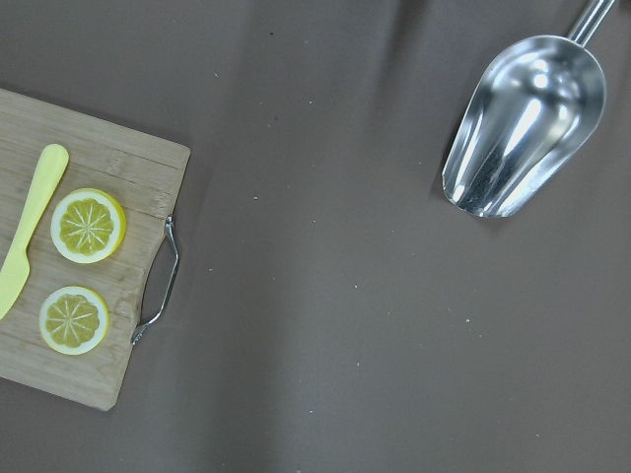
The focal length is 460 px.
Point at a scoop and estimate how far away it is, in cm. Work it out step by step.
Position in the image: (535, 107)
Opposite edges: (491, 63), (581, 144)
Apparent span = √((581 − 491)² + (144 − 63)²) = 121 px
True span ≈ 9.8 cm
Depth = focal length × true span ÷ apparent span = 460 × 9.8 ÷ 121 = 37.3 cm
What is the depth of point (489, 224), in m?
0.40
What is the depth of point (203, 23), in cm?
39.6
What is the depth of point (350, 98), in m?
0.40
